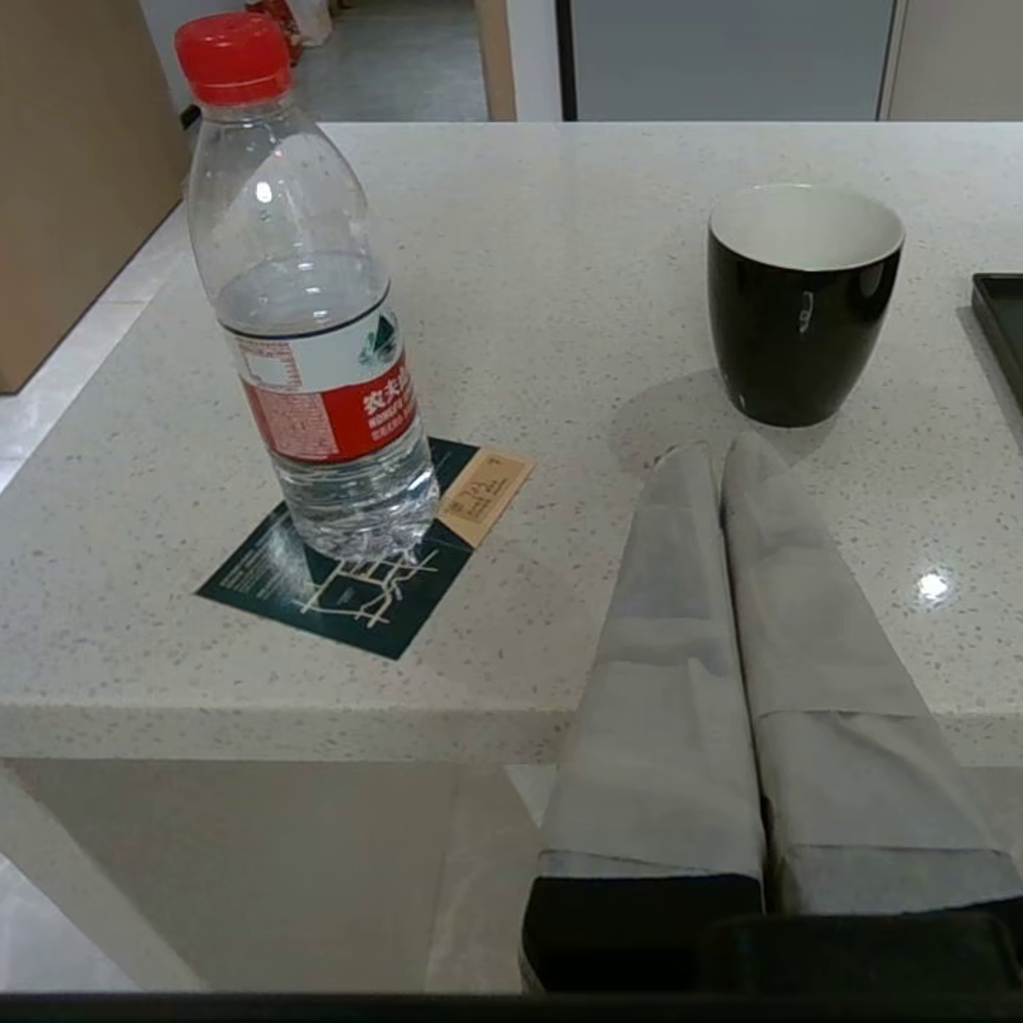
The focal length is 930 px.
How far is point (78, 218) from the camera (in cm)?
195.4
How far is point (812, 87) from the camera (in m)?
1.77
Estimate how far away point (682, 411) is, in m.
0.48
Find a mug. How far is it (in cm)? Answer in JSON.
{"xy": [804, 239], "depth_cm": 47.0}
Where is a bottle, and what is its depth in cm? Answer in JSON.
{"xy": [293, 274], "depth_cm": 30.8}
